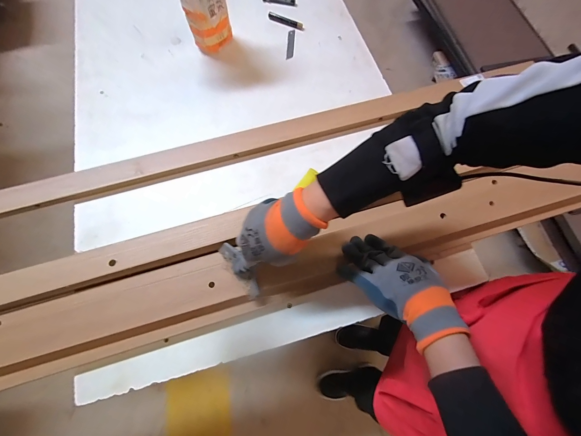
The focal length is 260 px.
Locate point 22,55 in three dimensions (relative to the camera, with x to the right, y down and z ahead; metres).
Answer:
(-1.727, -1.043, 1.684)

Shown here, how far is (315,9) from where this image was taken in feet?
2.345

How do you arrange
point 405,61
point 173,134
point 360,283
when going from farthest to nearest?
point 405,61, point 173,134, point 360,283

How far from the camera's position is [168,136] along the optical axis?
0.591m

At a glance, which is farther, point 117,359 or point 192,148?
point 192,148

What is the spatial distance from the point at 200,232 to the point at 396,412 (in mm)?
494

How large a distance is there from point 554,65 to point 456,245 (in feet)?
1.097

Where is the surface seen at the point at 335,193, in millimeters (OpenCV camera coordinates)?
(52, -28, 299)

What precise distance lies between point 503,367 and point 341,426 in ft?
3.435

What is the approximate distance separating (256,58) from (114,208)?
0.469 metres

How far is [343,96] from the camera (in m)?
0.620

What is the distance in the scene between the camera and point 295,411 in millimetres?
1095

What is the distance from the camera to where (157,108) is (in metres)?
0.597

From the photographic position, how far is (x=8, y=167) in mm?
1392

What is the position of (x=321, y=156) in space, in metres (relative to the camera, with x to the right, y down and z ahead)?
(0.063, -0.128, 0.539)

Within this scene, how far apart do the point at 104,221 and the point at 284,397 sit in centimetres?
102.7

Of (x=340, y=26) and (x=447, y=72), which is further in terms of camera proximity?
(x=447, y=72)

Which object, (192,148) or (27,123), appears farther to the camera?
(27,123)

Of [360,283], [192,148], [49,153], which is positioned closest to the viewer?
[360,283]

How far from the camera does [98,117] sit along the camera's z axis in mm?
584

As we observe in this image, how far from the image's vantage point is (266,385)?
111.2 centimetres

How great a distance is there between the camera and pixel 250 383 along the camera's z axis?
1096 millimetres

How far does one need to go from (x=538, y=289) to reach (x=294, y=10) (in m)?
0.800
